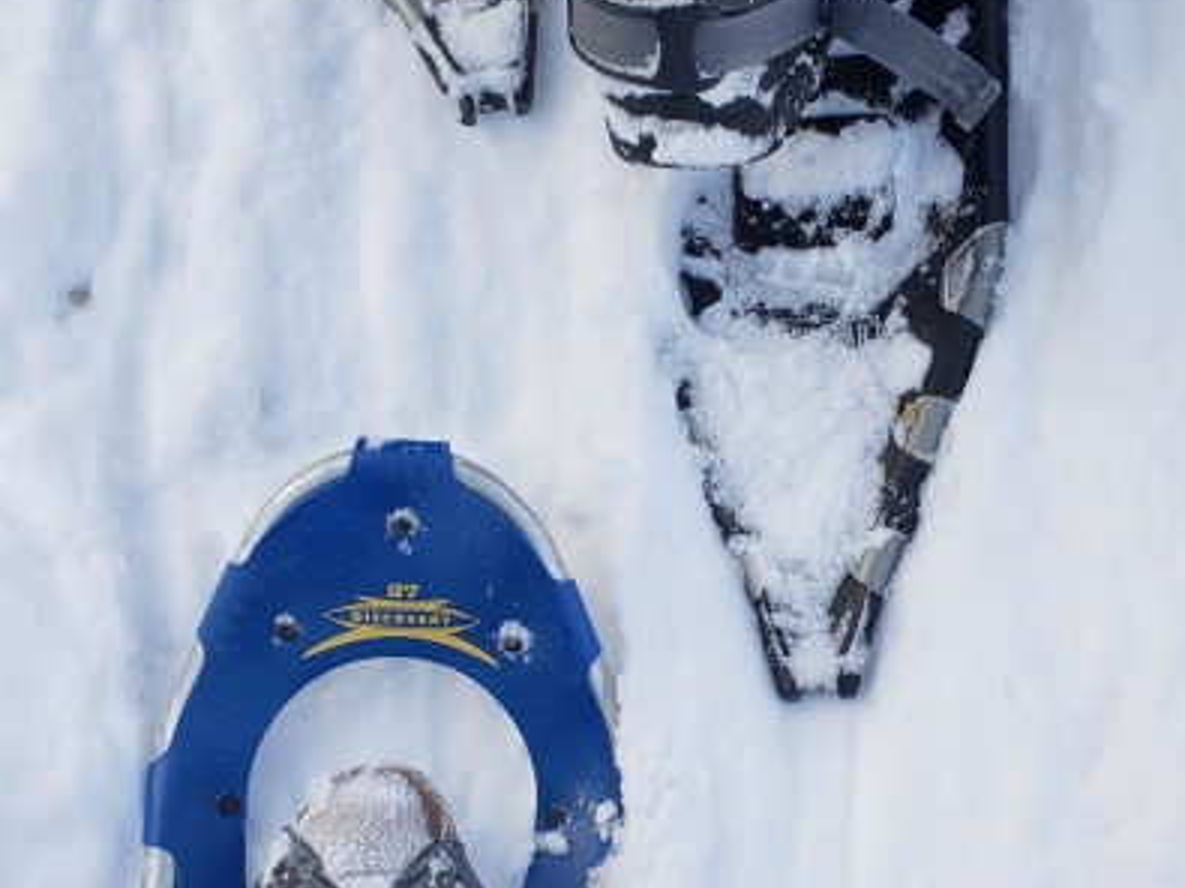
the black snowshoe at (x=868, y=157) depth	1063 millimeters
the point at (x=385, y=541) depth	1033 millimeters
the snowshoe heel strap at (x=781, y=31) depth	915 millimeters
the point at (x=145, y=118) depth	1080 millimeters
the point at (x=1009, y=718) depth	987 millimeters
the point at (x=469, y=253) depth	1082 millimeters
